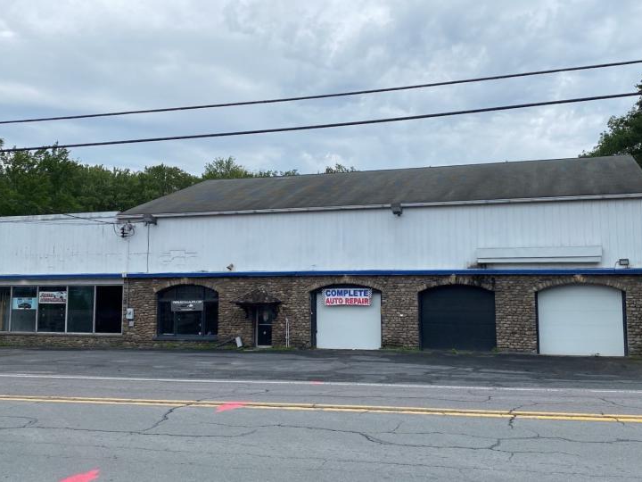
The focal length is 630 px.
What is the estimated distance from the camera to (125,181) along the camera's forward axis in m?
69.4

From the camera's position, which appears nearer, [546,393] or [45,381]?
[546,393]

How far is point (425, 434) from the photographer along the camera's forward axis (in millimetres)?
8036

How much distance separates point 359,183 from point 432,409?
19.3 m

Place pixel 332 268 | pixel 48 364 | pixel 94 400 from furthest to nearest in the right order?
pixel 332 268 > pixel 48 364 > pixel 94 400

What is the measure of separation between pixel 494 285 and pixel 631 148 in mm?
29353

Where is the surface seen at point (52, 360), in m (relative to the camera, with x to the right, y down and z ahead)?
(-8.64, 3.83, 20.60)

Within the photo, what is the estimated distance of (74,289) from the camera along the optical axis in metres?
28.5

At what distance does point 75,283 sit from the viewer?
1117 inches

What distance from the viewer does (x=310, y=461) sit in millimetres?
6866

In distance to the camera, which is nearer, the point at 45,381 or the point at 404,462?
the point at 404,462

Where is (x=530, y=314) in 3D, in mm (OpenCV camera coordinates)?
(7332, 2580, 21597)

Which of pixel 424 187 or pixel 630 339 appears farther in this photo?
pixel 424 187

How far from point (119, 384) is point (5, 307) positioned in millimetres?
19130

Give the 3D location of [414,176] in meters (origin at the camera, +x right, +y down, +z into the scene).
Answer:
(4.27, -2.96, 28.45)

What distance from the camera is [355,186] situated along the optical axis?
2793 cm

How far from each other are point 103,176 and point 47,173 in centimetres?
839

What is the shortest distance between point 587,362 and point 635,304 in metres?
3.35

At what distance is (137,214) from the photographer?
2740 centimetres

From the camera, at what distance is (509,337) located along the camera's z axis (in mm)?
21818

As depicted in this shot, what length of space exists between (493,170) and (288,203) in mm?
9295

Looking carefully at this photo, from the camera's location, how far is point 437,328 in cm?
2295

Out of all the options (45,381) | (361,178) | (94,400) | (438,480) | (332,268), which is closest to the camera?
(438,480)
